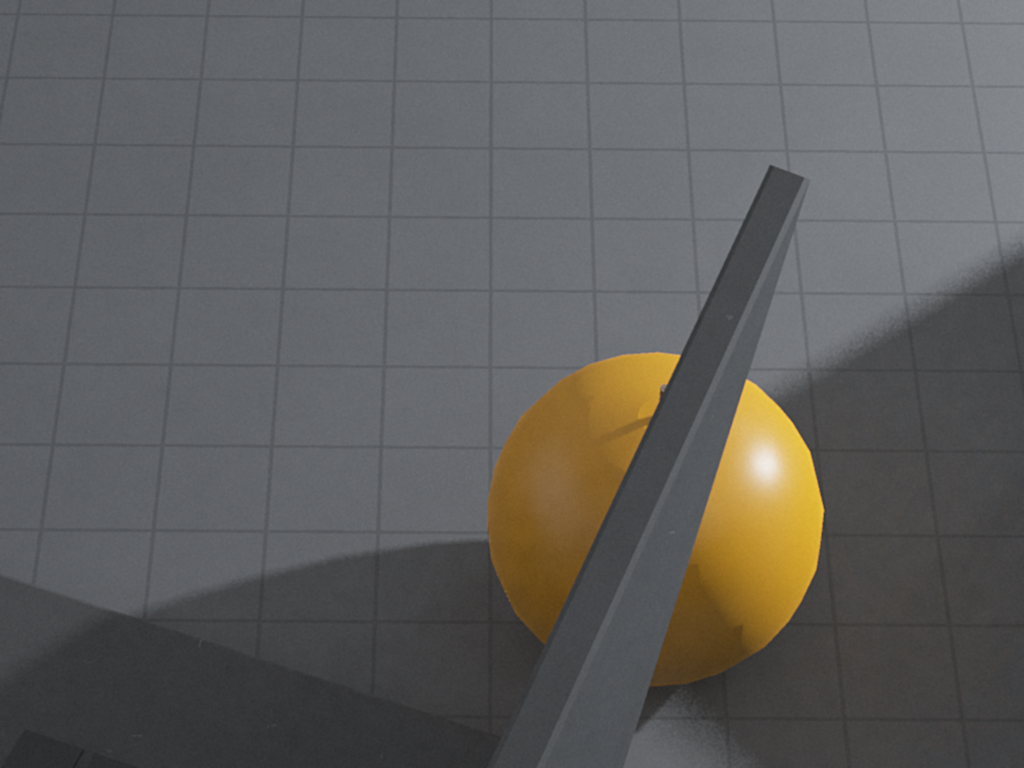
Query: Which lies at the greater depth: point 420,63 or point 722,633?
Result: Point 420,63.
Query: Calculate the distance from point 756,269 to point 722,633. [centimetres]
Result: ~18.8 cm.
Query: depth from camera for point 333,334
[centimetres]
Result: ~79.5 cm.
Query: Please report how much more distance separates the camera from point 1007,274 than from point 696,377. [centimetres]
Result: ~32.9 cm.
